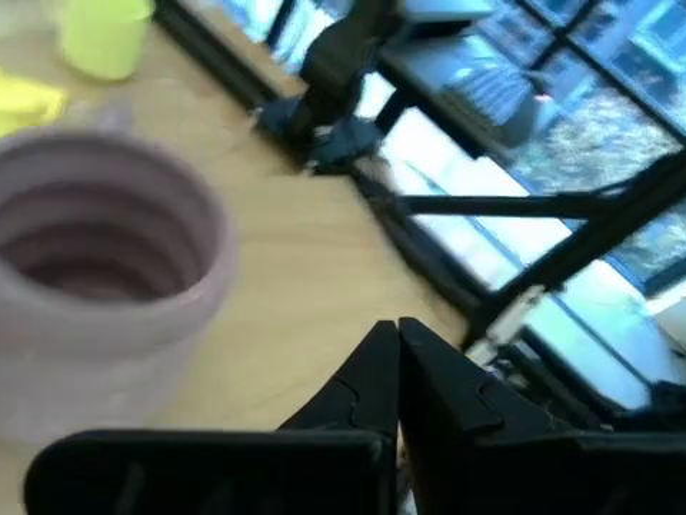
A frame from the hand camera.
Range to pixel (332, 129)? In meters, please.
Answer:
0.663 m
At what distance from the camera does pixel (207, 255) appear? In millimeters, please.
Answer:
161 mm
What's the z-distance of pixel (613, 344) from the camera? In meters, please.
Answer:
2.547 m
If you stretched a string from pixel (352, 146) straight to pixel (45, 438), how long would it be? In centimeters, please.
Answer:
57.6 cm
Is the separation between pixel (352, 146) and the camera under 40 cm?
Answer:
Nope
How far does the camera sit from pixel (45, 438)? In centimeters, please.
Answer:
17.8 cm
